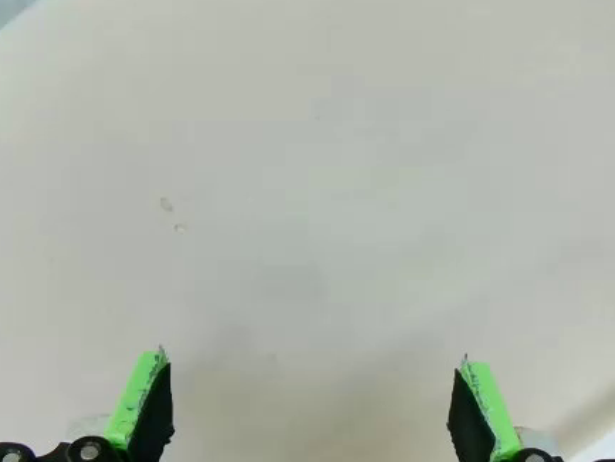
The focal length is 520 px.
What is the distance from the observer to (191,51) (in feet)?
0.87

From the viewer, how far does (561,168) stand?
0.24 meters

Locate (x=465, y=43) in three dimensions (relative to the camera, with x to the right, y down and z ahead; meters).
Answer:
(0.083, -0.098, 0.250)

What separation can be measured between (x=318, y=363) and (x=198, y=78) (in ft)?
0.52

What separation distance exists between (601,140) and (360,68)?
0.13m

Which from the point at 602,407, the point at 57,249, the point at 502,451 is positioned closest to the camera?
the point at 502,451

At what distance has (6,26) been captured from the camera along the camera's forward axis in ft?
0.94

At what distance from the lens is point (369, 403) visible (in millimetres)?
234

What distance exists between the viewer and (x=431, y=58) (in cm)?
25.1

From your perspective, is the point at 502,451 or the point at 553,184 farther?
the point at 553,184

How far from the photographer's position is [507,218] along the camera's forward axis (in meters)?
0.24

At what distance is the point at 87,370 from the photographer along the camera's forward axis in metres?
0.25

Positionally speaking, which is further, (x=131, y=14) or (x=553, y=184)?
(x=131, y=14)

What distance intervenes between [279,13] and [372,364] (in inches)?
7.43

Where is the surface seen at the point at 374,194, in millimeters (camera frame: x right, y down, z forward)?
(32, -18, 246)

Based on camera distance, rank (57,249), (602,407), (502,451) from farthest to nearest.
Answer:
(57,249) > (602,407) > (502,451)

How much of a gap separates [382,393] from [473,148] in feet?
0.41

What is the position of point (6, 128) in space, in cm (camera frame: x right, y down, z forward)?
(-18.5, -6.4, 27.6)

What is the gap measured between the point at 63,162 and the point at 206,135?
0.09m

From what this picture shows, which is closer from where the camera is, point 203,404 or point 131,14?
point 203,404

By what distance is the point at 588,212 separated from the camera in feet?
0.76

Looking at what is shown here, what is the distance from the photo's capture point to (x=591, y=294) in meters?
0.23

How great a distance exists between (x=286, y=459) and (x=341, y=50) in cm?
20.8
